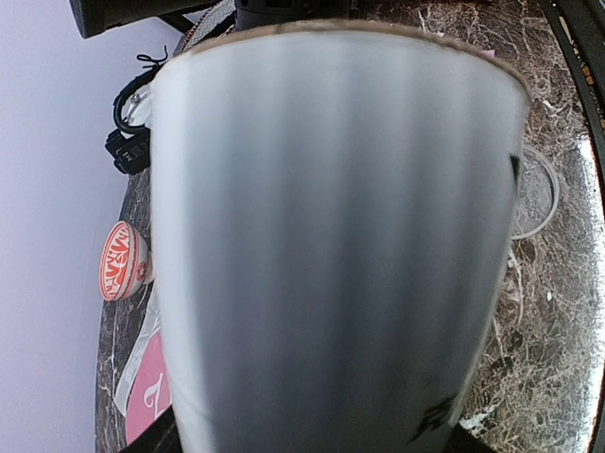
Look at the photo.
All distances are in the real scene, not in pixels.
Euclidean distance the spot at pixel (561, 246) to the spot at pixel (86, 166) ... 725 mm
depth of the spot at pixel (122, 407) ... 355 mm
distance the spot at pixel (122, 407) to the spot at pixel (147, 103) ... 402 mm
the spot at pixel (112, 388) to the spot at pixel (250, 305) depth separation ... 404 mm
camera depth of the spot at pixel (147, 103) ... 163 mm
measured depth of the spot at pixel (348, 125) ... 43 mm
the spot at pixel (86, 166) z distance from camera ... 558 mm
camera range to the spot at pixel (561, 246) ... 149 mm
